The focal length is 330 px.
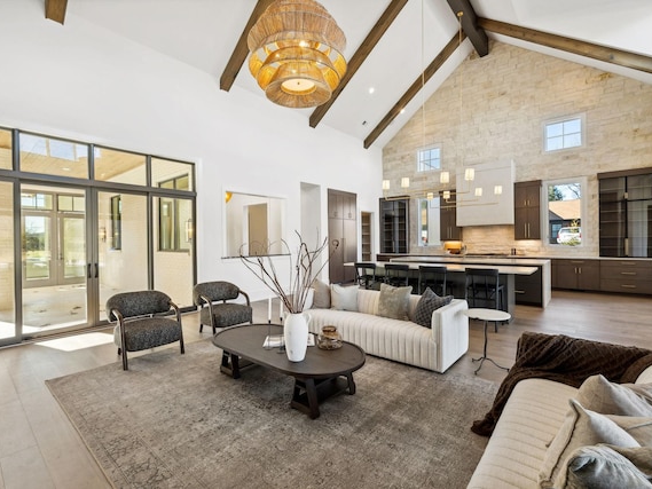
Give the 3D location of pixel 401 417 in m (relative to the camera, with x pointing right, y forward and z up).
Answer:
(0.58, 2.59, -1.35)

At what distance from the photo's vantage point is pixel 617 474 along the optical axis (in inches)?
33.0

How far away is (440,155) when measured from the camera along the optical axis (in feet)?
34.4

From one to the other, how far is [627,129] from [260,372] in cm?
951

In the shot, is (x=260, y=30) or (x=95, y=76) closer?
(x=260, y=30)

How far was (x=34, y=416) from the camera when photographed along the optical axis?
102 inches

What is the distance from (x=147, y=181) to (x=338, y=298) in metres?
3.96

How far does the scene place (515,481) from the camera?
1.33 meters

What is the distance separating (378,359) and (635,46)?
7.32 metres

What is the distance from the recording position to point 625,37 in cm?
617

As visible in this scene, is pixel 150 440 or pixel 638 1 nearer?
pixel 150 440

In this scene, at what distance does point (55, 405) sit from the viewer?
9.04 ft

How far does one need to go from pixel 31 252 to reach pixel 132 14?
12.8 feet

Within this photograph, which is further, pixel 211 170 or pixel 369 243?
pixel 369 243

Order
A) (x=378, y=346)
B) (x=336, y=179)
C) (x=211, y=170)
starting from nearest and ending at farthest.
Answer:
1. (x=378, y=346)
2. (x=211, y=170)
3. (x=336, y=179)

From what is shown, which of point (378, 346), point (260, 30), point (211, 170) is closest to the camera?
point (260, 30)

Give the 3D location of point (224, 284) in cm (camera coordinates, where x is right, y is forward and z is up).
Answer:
(-161, 514, -63)

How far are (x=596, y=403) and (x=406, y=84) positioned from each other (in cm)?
979

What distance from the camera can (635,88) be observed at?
7.60m

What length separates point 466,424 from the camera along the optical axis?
2.50 metres

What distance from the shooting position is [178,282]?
6.33 metres

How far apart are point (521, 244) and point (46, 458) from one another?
10083mm

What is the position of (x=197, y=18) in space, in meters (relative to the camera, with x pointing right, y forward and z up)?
(-2.14, 5.40, 3.74)
